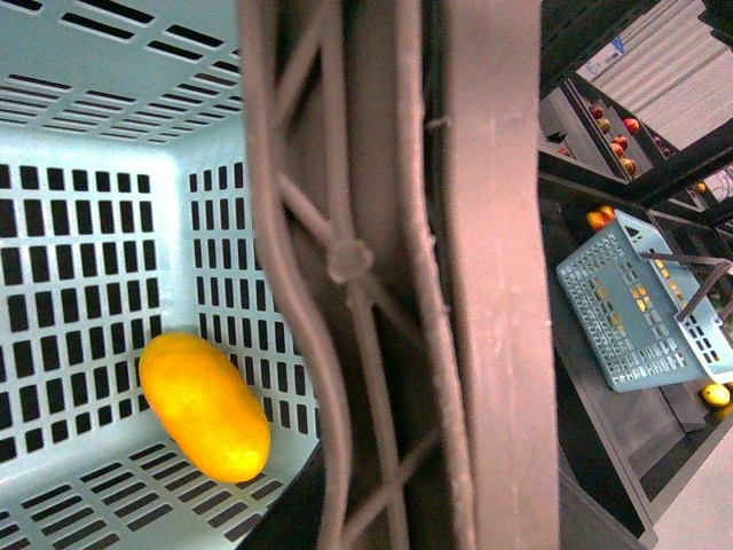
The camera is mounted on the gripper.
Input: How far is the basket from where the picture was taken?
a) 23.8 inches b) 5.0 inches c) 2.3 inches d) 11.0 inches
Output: d
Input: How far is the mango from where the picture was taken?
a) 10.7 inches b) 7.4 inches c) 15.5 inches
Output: a
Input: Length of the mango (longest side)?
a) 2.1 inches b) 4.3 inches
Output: b
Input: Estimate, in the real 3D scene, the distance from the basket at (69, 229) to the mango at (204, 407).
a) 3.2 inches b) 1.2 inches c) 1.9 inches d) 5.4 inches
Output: d
